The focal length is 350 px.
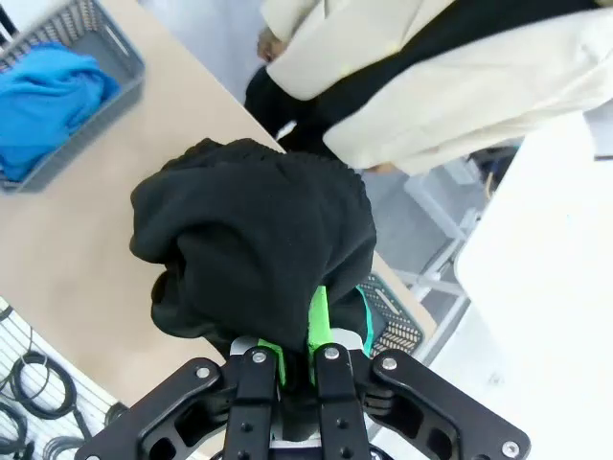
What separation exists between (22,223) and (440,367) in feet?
6.919

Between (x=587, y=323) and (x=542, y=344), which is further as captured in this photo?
(x=542, y=344)

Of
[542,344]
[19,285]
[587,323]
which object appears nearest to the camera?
[19,285]

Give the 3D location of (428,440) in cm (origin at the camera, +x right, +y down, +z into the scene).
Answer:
(3.5, 5.8, 8.4)

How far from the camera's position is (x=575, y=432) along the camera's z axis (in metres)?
0.983

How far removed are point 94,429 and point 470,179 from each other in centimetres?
218.7

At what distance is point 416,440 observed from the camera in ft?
0.295

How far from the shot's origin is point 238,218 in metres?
0.126

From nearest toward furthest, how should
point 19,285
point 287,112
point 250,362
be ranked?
point 250,362 < point 19,285 < point 287,112

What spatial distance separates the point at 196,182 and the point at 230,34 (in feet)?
5.438

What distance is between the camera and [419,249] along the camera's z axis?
1982 millimetres

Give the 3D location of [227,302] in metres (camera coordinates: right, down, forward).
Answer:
(-0.029, 0.024, 0.123)

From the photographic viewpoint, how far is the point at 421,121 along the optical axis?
0.594 meters

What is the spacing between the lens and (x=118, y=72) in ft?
1.761

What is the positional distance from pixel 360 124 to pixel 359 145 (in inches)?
2.94

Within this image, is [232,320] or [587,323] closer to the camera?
[232,320]

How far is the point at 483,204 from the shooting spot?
1983mm

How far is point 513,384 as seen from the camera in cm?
143.3

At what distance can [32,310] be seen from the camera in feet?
1.639

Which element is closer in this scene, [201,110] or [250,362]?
[250,362]

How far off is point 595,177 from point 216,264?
76.44 inches

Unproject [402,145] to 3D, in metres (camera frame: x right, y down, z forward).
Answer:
(0.200, -0.191, 0.699)

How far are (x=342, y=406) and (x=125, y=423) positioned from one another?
5.8 cm
